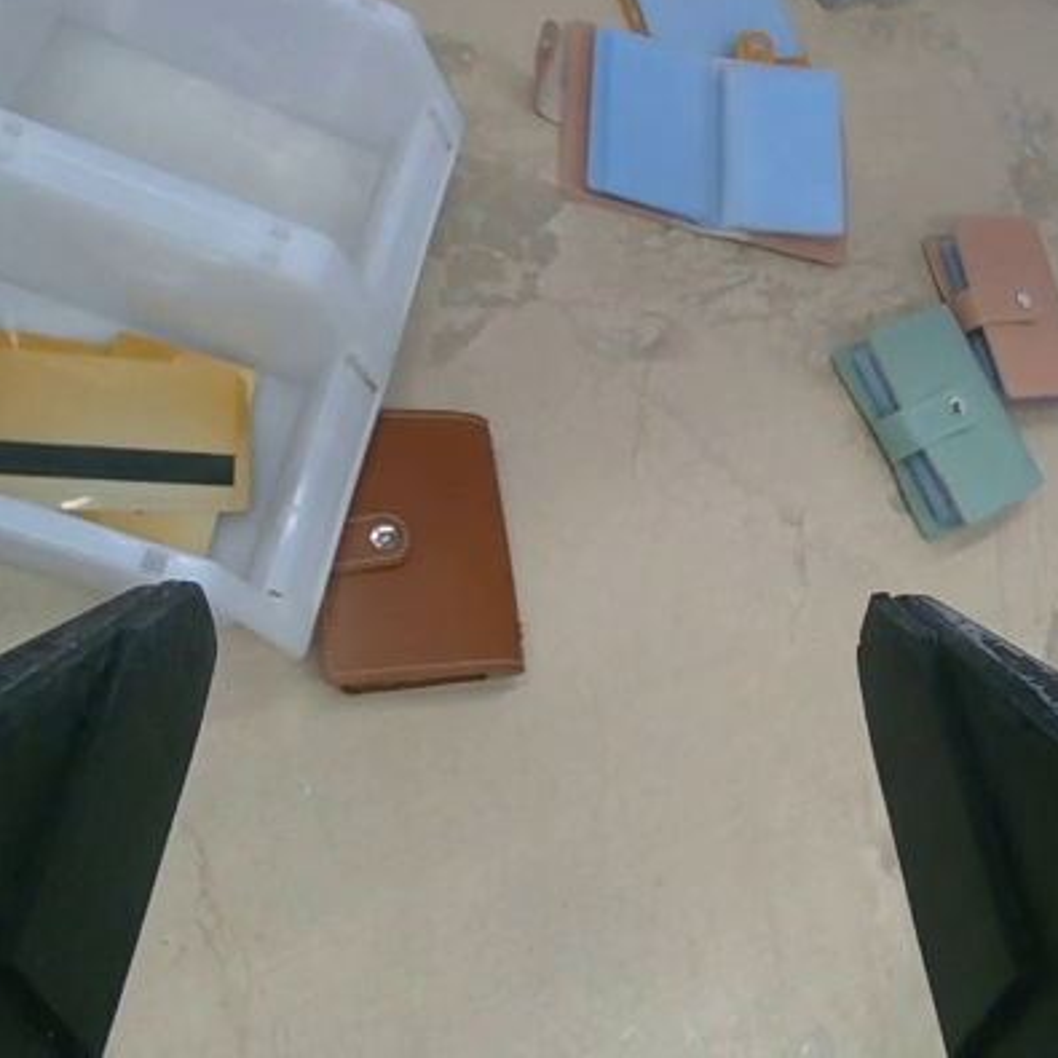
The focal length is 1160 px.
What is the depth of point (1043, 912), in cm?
9.1
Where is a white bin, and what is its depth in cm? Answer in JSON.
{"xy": [194, 113], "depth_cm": 48.6}
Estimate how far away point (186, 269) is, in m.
0.401
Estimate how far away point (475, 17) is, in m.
0.571
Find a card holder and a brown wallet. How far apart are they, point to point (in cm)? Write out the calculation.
Card holder: at (912, 373), depth: about 56.6 cm
Brown wallet: at (421, 614), depth: about 43.2 cm
Difference in the image plane: about 24.0 cm
Depth difference = 56.6 - 43.2 = 13.4 cm
Distance = sqrt(difference in the image plane^2 + depth difference^2) = sqrt(24.0^2 + 13.4^2) = 27.5 cm
